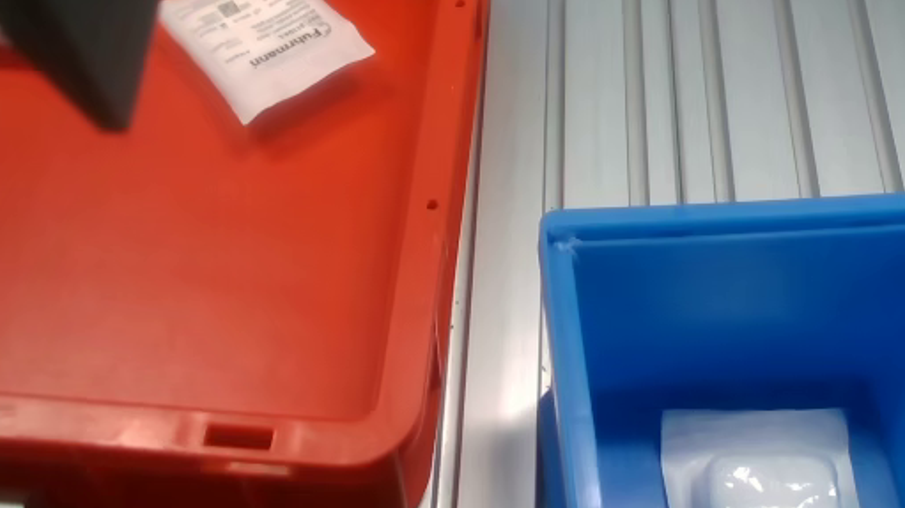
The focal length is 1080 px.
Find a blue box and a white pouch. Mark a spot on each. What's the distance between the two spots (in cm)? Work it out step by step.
Blue box: at (881, 307), depth ≈ 39.3 cm
White pouch: at (762, 500), depth ≈ 38.8 cm
Offset across the image ≈ 8.1 cm
Depth offset = 39.3 - 38.8 = 0.5 cm
Straight-line distance = √(offset across the image² + depth offset²) = √(8.1² + 0.5²) = 8.1 cm
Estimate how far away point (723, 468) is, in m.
0.398
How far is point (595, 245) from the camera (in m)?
0.344
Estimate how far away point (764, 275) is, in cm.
36.9
